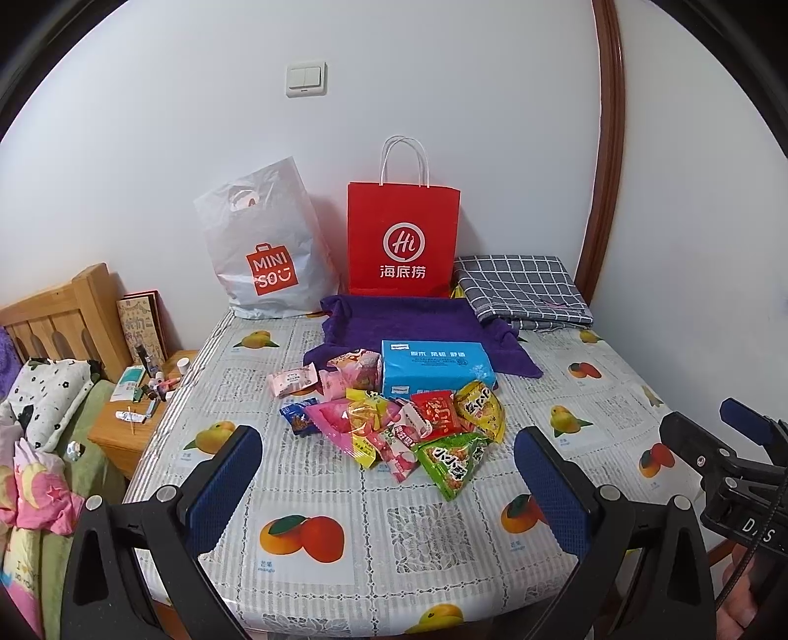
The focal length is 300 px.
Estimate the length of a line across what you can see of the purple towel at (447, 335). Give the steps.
True size ≈ 35.1 cm
Edge pixels: (323, 330), (519, 339)
Size in pixels = √((519 − 323)² + (339 − 330)²) = 196 px
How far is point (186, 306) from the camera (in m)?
0.711
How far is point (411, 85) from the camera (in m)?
0.482
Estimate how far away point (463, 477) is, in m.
0.285
